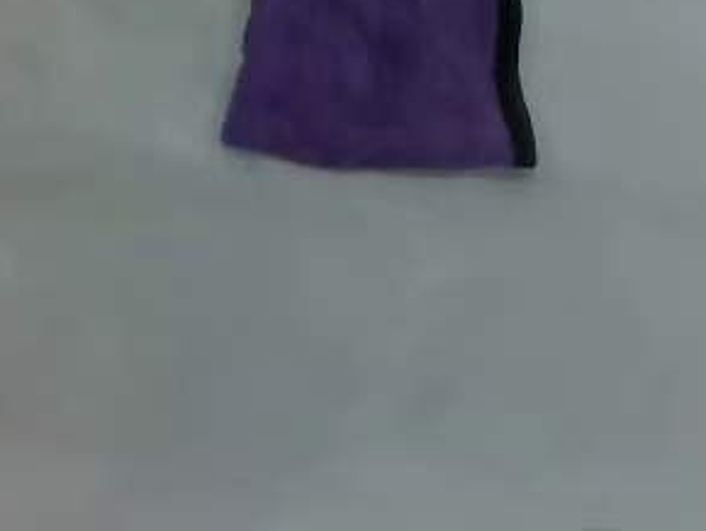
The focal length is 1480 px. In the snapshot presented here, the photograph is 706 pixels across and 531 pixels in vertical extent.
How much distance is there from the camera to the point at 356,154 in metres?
0.546

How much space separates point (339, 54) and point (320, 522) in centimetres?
18.5

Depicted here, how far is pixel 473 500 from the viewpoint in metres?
0.485

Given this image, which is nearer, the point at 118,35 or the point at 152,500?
the point at 152,500

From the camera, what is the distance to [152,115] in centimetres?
55.5

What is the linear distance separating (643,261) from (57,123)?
0.727 ft

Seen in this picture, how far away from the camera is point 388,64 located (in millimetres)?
563

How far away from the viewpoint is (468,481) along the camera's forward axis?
1.600 ft

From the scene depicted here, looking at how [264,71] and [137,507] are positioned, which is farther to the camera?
[264,71]

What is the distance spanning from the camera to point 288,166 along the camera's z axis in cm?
54.5

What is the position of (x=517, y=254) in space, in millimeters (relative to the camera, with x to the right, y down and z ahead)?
(59, -4, 528)

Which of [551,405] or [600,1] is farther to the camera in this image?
[600,1]

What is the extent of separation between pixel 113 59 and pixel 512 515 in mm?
231

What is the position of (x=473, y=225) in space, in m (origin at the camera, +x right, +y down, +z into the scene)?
(0.044, -0.015, 0.534)

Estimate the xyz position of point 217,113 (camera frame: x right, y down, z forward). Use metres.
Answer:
(-0.051, -0.057, 0.556)

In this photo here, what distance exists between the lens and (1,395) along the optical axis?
1.642 feet

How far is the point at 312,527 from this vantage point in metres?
0.480

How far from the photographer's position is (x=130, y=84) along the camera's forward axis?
562mm

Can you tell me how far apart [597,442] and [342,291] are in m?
0.102

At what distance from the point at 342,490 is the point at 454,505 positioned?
37 mm

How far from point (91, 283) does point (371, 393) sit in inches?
4.18
